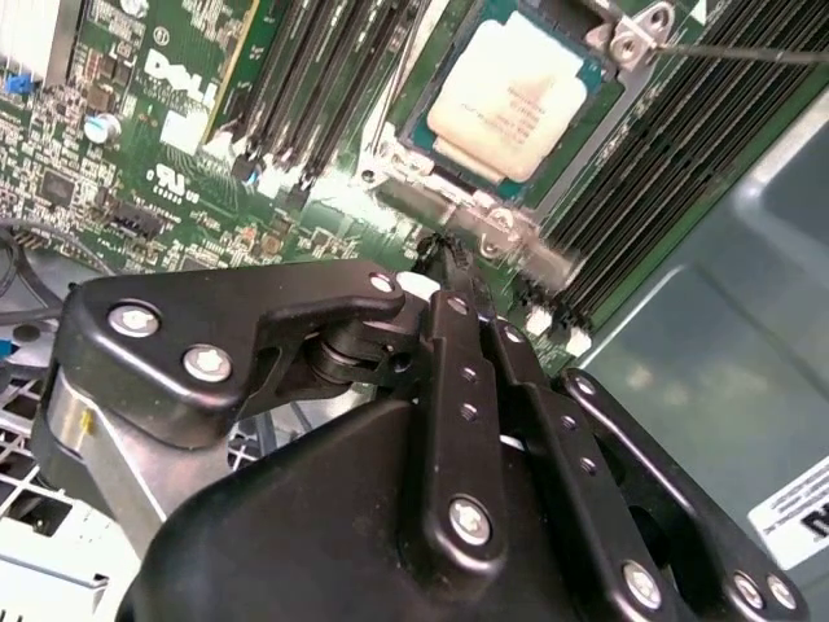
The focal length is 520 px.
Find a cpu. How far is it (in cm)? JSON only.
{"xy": [517, 97], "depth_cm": 17.1}
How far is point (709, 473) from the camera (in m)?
0.149
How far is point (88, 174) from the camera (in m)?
0.196
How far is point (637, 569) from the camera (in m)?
0.070
